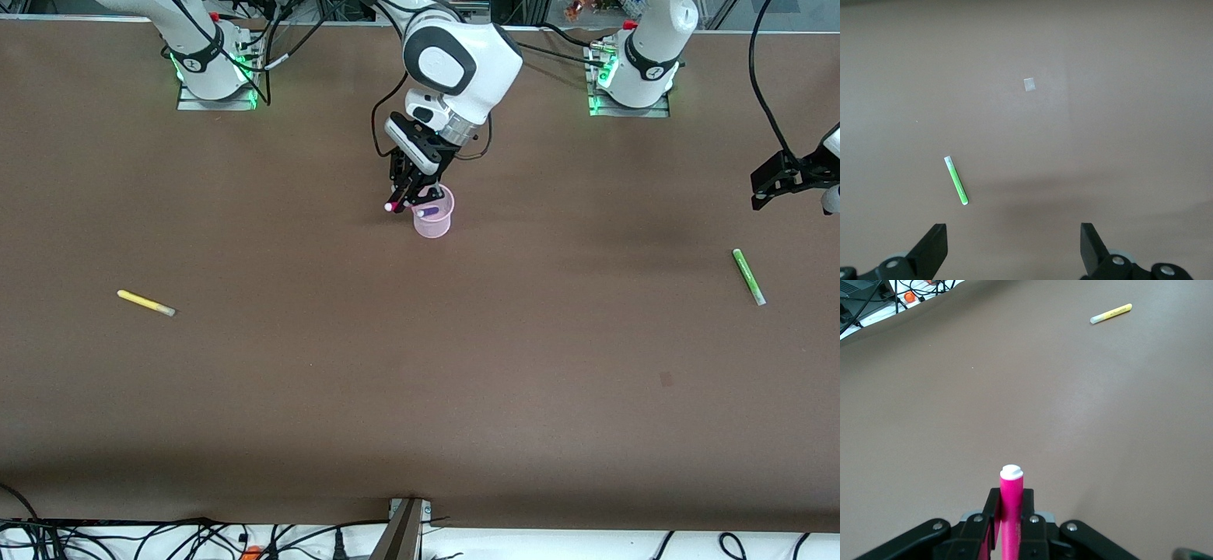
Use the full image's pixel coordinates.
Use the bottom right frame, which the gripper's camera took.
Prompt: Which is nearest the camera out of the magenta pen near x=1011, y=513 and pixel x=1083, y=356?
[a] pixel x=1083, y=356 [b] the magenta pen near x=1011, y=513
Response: [b]

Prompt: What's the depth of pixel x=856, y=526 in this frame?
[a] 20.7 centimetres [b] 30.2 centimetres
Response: [b]

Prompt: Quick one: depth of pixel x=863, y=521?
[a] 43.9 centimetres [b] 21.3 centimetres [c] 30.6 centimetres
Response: [c]

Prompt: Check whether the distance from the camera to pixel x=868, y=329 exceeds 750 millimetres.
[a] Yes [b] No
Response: [b]

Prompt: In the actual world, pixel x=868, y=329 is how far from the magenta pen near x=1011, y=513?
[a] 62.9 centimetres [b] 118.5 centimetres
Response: [a]

